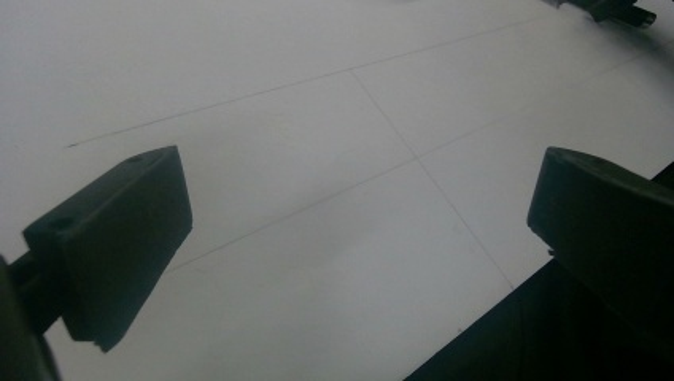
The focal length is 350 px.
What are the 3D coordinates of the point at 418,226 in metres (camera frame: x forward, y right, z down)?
(0.225, 0.053, 0.023)

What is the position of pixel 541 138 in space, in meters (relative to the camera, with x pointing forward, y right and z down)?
(0.295, 0.175, -0.045)

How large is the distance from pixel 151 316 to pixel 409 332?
13.3 centimetres

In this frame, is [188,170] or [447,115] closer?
[188,170]

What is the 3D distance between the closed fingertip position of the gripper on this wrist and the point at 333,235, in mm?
105

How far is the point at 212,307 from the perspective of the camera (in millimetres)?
174

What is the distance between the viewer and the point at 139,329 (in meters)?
0.16

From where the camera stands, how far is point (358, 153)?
0.24m

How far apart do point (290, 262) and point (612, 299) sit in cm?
15.1

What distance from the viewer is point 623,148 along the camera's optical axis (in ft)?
1.04

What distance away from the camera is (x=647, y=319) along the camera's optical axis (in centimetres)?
6.1

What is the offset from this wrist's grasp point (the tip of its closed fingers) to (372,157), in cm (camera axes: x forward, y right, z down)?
(13.5, 2.0, -1.8)

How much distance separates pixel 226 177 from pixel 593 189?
0.18 meters

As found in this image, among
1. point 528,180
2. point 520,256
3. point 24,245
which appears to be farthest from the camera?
point 528,180

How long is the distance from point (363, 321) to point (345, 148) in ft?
0.37

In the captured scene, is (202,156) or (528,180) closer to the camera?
(202,156)

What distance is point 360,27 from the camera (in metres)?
0.31

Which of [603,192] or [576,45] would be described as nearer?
[603,192]

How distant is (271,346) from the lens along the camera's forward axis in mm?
172

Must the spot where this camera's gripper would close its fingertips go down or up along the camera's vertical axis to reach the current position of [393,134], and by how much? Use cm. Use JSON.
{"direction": "up", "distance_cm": 3.8}

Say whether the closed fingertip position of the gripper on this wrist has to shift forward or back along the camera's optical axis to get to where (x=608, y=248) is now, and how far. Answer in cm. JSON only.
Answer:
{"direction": "back", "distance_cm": 4.0}

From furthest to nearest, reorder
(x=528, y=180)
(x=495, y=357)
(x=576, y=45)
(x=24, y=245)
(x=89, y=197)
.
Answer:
(x=576, y=45)
(x=528, y=180)
(x=495, y=357)
(x=24, y=245)
(x=89, y=197)

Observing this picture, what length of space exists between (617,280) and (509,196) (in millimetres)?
204

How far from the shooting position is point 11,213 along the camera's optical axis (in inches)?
6.74

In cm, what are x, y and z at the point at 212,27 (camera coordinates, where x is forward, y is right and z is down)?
(26.4, -9.6, -12.6)

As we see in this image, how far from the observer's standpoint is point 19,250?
0.538 feet

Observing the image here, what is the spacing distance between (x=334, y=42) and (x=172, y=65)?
129mm
